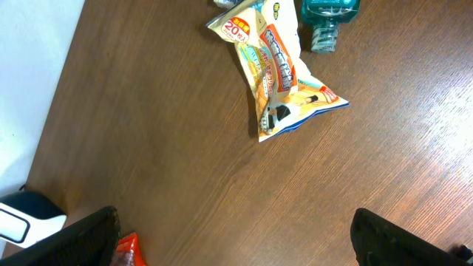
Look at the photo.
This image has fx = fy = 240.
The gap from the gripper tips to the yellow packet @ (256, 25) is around 27 cm.
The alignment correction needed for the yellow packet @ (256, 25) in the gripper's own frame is 3 cm to the right and 7 cm up.
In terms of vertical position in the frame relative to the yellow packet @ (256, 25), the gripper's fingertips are further down.
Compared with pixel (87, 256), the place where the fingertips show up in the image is higher.
